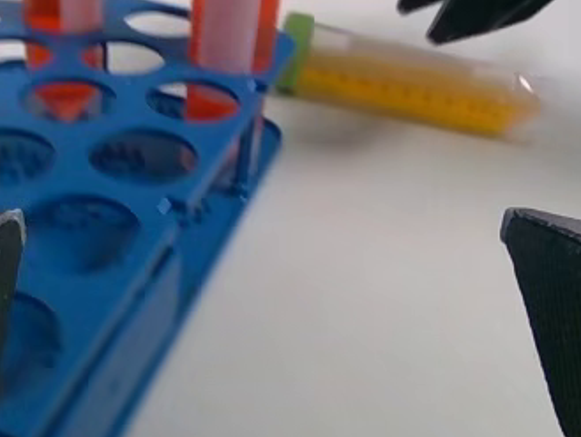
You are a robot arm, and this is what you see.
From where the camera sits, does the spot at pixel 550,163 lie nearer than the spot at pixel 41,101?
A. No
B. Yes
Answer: A
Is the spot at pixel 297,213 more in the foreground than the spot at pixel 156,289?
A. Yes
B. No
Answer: B
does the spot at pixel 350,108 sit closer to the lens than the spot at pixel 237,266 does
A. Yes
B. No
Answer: B
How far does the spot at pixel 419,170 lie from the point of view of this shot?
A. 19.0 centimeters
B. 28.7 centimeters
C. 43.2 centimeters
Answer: B
